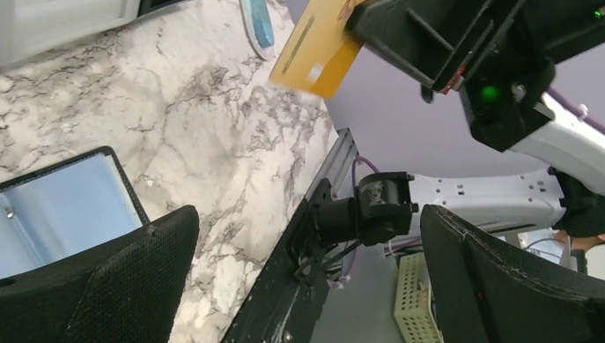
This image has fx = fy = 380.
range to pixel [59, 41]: 241 mm.
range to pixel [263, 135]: 506 mm.
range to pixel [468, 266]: 99 mm.
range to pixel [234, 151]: 436 mm.
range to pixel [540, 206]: 460 mm.
